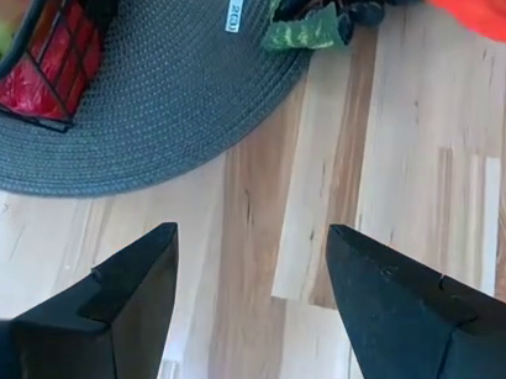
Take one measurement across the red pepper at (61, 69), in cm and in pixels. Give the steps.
Actual size ≈ 6.9 cm
Endpoints: (18, 113), (99, 32)
Size in pixels = √((99 - 18)² + (113 - 32)²) = 115 px
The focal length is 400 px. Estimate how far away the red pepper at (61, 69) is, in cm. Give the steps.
Distance from the camera = focal length · actual size / size in pixels = 400 · 6.9 / 115 = 24.0 cm
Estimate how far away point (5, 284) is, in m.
0.242
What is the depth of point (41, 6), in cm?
14.6
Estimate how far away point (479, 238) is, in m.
0.244
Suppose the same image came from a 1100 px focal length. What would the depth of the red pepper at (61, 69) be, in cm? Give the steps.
Distance from the camera = focal length · actual size / size in pixels = 1100 · 6.9 / 115 = 66.0 cm
